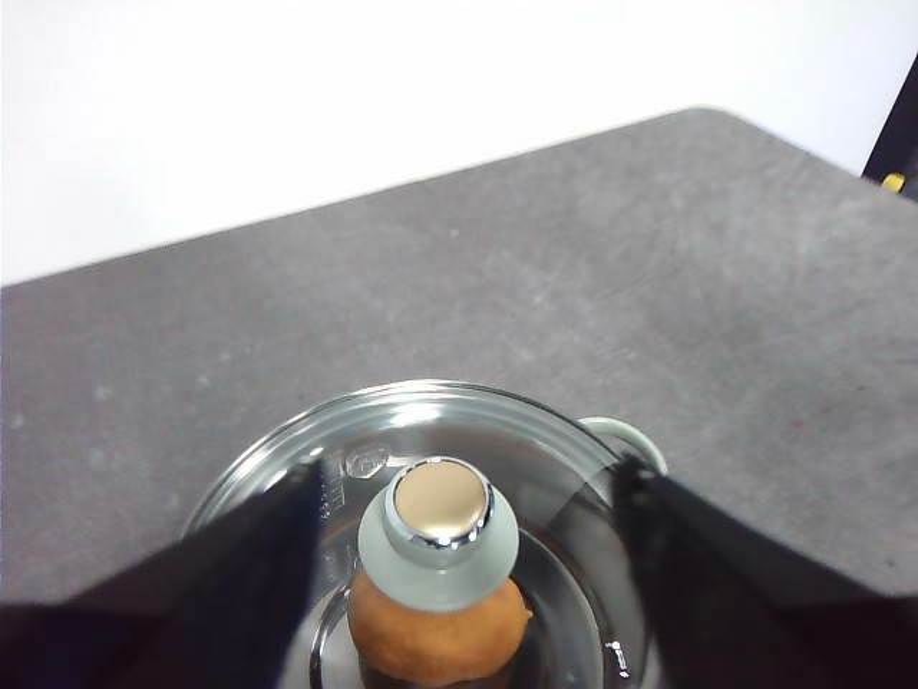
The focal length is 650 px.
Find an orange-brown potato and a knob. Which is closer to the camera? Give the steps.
Orange-brown potato: pixel (438, 638), depth ≈ 30.0 cm
Knob: pixel (438, 524), depth ≈ 26.7 cm
Compare the depths: 26.7 < 30.0
Closer: knob
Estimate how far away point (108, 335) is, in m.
0.620
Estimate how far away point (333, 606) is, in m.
0.391
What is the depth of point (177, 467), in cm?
51.0
